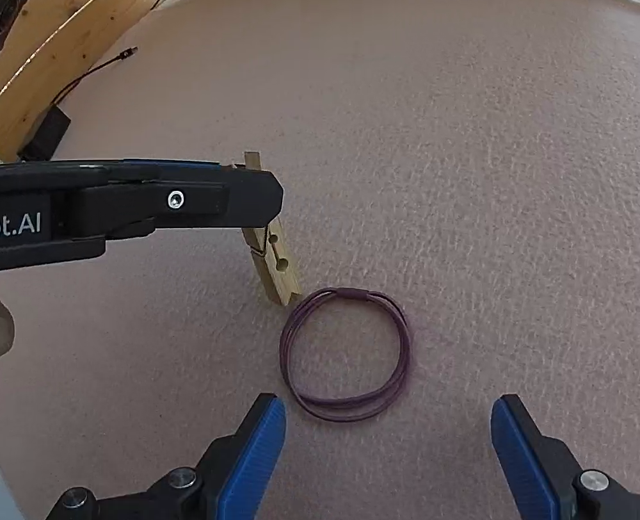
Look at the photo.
Q: Guess how far the spot at pixel 515,426 is from the lens. [centimeters] Answer in a sentence.
A: As far as I can tell, the spot at pixel 515,426 is 8 centimeters from the camera.
Q: is the spot at pixel 203,331 behind the spot at pixel 229,159 depth-wise
A: No
Q: Could you estimate how far the spot at pixel 123,276 is from the camera? [centimeters] Answer in a sentence.
A: Measured from the camera, the spot at pixel 123,276 is 21 centimeters away.
Q: From the camera, how far is the spot at pixel 480,321? [centimeters] Answer in a sentence.
A: The range from the camera to the spot at pixel 480,321 is 13 centimeters.
Q: What depth does the camera see the spot at pixel 190,24 at? [centimeters] Answer in a sentence.
A: The spot at pixel 190,24 is at a depth of 39 centimeters.
Q: How much distance separates the camera from the spot at pixel 245,193? [centimeters] Answer in a sentence.
A: The estimated depth of the spot at pixel 245,193 from the camera is 12 centimeters.
Q: Estimate the real-world distance between the spot at pixel 190,24 and the spot at pixel 123,276. [centimeters] Answer in a sentence.
A: The 3D distance between the spot at pixel 190,24 and the spot at pixel 123,276 comes to 34 centimeters.
